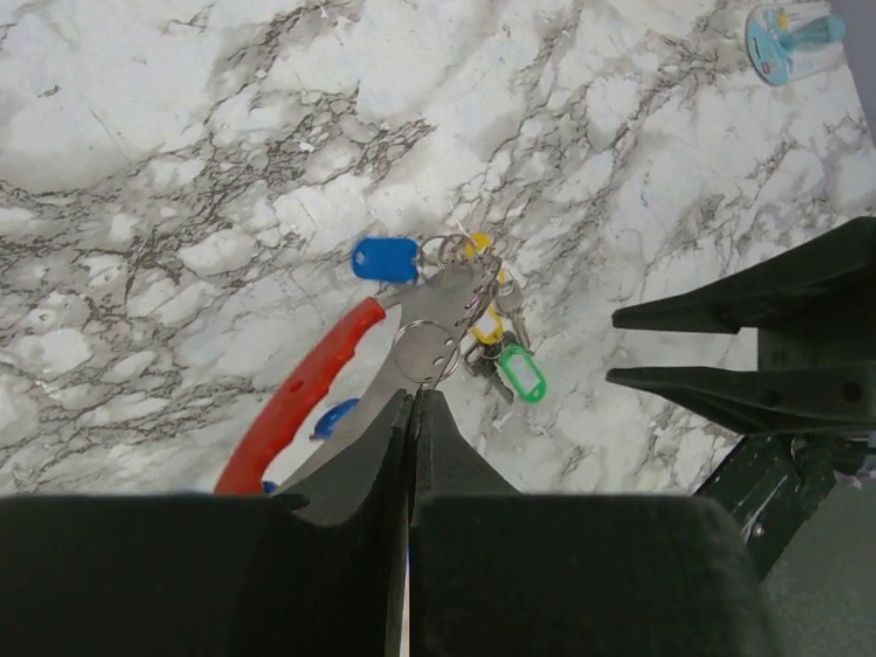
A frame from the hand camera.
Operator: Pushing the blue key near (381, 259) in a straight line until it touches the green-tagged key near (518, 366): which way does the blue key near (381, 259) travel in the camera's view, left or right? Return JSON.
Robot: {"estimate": "right"}
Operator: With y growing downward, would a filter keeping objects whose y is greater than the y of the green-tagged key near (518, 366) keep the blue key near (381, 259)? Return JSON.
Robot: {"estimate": "no"}
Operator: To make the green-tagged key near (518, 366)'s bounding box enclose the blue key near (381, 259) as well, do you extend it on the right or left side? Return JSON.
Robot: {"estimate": "left"}
